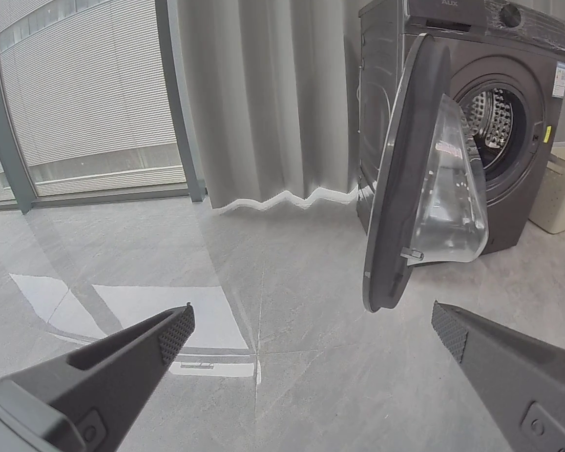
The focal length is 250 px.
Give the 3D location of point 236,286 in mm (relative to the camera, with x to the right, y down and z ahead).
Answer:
(-156, 205, 854)

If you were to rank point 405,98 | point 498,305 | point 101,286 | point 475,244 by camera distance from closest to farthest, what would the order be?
1. point 405,98
2. point 475,244
3. point 498,305
4. point 101,286

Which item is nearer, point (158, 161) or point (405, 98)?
point (405, 98)

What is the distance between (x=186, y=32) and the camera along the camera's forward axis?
0.765 meters

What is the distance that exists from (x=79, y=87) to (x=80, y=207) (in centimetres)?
75.5

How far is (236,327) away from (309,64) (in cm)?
98.0

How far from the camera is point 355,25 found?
763 millimetres

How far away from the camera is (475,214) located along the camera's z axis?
26.2 centimetres

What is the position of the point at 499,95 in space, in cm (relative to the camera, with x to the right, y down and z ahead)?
(63.5, -36.0, 51.5)

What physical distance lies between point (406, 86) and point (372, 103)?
1.868 ft

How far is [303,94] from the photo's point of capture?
93.7cm

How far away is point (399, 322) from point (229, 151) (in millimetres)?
962

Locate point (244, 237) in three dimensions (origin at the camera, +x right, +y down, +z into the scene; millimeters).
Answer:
(-159, 49, 1069)

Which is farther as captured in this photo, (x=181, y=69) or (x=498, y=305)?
(x=181, y=69)

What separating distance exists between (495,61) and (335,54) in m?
0.609

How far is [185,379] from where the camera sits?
1.979 feet

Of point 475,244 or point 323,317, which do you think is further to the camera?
point 323,317

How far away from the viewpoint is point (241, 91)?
0.928 m

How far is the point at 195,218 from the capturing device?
1222mm

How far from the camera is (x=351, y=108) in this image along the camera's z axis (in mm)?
952

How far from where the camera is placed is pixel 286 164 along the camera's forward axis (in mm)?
1171

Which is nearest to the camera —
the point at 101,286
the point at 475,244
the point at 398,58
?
the point at 475,244

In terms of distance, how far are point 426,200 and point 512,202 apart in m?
0.697
